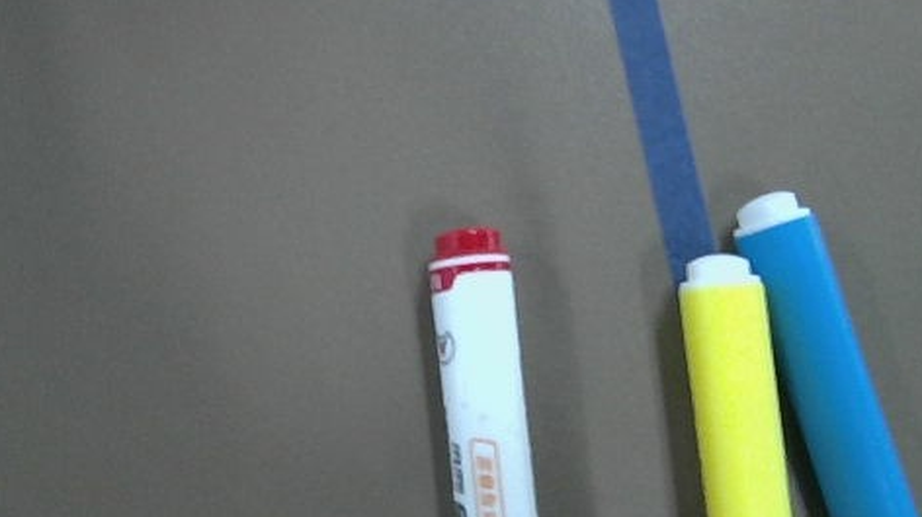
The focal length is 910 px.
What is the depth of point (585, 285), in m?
0.170
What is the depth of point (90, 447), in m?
0.163
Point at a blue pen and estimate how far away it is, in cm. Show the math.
Pixel: (825, 373)
Edge pixels: (821, 486), (896, 460)
Apparent size = √((896 − 821)² + (486 − 460)²) = 79 px
True size ≈ 1.3 cm
Distance = focal length × true size / apparent size = 910 × 1.3 / 79 = 15.0 cm
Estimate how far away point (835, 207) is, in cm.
17.3
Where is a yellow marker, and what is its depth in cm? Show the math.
Pixel: (721, 295)
Edge pixels: (707, 503), (787, 494)
Apparent size = √((787 − 707)² + (503 − 494)²) = 81 px
True size ≈ 1.3 cm
Distance = focal length × true size / apparent size = 910 × 1.3 / 81 = 14.6 cm
